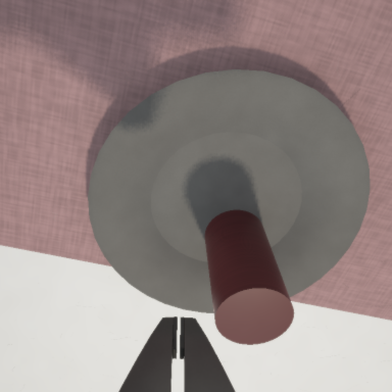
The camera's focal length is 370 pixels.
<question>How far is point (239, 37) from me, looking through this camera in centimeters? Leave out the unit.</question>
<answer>20.3</answer>
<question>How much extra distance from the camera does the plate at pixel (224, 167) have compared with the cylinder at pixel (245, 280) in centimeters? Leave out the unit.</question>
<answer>4.4</answer>
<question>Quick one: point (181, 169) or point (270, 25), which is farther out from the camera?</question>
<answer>point (181, 169)</answer>
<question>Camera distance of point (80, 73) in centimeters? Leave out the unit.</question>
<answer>20.7</answer>
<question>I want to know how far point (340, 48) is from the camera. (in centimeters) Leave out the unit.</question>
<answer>20.9</answer>
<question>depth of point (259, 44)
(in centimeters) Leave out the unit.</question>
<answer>20.5</answer>
